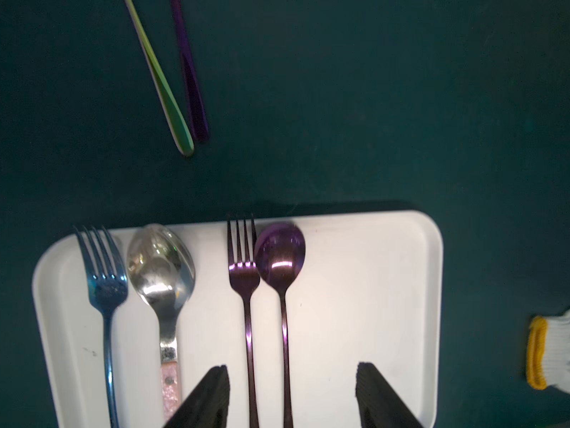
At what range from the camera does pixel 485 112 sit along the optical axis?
8.42 inches

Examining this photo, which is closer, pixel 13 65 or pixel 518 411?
pixel 13 65

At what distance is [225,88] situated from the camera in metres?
0.175

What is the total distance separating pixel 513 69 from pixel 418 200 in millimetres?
146

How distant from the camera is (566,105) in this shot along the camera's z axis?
0.751 feet

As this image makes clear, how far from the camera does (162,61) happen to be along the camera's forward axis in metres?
0.166

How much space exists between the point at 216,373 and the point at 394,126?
0.205 meters

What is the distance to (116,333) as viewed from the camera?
0.582ft

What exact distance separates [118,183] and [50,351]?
0.116 meters

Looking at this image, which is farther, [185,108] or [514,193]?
[514,193]

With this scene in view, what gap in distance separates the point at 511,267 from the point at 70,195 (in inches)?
15.49

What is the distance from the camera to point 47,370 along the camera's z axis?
0.573ft

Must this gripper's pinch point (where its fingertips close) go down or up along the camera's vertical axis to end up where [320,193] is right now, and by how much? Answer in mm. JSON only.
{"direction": "up", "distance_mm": 68}

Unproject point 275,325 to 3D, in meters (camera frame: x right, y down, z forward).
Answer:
(-0.007, 0.088, 0.200)

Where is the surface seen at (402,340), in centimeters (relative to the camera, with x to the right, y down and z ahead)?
(11.3, 11.4, 22.3)

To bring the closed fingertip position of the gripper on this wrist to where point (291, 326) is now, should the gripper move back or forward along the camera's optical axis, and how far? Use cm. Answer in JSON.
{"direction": "forward", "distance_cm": 10.8}

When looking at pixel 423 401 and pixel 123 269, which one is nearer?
pixel 123 269

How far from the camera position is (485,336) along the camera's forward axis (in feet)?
0.798

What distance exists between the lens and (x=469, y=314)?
0.774 feet

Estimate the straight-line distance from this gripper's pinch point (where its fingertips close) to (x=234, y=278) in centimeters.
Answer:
10.0

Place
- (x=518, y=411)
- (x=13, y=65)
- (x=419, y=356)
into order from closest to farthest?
(x=13, y=65), (x=419, y=356), (x=518, y=411)

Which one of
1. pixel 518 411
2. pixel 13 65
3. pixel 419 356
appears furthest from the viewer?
pixel 518 411

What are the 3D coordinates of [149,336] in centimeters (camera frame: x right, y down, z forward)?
(-10.2, 8.6, 18.2)

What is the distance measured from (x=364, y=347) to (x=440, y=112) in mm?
209

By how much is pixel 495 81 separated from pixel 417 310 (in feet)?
0.690

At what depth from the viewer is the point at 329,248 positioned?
20.0cm

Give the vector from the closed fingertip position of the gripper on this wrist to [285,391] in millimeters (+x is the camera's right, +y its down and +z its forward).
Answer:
(-3, 93, 112)
